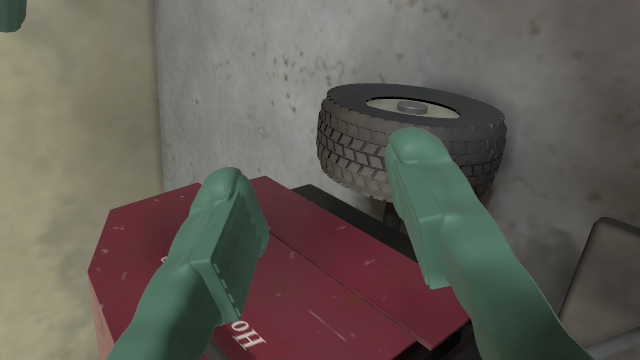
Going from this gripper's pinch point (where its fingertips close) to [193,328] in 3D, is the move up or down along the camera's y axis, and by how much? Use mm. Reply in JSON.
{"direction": "down", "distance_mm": 30}

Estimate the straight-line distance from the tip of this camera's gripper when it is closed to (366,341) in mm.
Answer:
400

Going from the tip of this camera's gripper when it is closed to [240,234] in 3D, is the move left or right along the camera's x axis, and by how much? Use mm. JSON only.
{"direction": "left", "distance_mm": 23}

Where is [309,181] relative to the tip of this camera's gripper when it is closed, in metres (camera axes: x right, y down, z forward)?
(-0.033, 0.001, 1.200)

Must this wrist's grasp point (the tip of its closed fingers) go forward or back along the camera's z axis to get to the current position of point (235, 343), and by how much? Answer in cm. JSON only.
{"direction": "forward", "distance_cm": 33.4}

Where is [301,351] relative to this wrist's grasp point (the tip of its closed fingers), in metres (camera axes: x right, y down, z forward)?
(-0.021, 0.180, 0.333)

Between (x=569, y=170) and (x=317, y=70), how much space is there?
2.239ft

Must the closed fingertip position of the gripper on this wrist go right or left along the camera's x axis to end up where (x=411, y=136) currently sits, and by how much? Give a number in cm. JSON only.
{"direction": "right", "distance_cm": 2.4}

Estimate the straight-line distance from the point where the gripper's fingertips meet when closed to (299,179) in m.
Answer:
1.236

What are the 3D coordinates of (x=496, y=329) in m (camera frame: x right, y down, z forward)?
(0.028, 0.024, 0.070)

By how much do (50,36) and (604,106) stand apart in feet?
5.894

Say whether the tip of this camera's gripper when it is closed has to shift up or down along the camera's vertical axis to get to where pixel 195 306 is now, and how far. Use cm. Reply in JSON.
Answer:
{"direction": "down", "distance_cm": 2.5}

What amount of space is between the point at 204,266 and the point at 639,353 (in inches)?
21.20

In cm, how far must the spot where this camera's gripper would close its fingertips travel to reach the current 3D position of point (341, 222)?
62.3

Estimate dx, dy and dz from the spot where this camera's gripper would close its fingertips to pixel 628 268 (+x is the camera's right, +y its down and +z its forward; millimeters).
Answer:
(319, 88, 319)

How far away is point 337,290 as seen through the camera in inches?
22.44

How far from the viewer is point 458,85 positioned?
90.9 centimetres

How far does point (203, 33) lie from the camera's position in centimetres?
160.9

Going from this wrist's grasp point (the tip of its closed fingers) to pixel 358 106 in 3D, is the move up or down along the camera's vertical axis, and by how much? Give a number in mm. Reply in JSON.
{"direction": "up", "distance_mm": 123}

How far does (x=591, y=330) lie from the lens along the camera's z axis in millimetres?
495
